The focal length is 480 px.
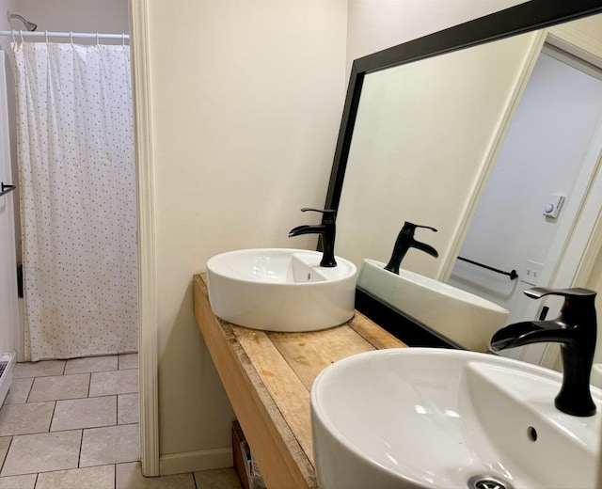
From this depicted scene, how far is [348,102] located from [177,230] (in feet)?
2.56

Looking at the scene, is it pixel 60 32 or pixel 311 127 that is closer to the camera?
pixel 311 127

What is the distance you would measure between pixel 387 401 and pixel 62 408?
2070 millimetres

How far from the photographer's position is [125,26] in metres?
2.95

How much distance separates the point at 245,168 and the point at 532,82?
3.45ft

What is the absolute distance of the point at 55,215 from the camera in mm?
2695

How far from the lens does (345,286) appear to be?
1.38m

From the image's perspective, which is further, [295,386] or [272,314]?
[272,314]

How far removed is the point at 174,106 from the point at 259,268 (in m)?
0.63

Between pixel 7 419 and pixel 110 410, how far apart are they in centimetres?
45

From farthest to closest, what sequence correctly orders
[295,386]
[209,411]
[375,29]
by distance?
[209,411]
[375,29]
[295,386]

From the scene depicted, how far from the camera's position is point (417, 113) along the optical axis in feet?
4.70

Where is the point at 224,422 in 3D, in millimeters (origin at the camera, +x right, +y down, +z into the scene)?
(-319, 741, 2016)

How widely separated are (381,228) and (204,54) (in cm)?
85

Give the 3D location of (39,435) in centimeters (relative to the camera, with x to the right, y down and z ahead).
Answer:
(-116, 85, 215)

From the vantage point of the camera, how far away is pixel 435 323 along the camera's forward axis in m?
1.25

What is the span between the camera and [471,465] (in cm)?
79

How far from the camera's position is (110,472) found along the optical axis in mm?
1959

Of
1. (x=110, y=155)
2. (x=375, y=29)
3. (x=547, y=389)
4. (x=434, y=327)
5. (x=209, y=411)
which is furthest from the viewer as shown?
(x=110, y=155)

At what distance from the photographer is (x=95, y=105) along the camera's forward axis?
8.67ft

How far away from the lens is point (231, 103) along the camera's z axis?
1.74 meters

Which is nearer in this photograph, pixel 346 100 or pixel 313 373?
pixel 313 373

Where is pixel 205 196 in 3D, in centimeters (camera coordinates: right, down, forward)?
(-35, -18, 178)
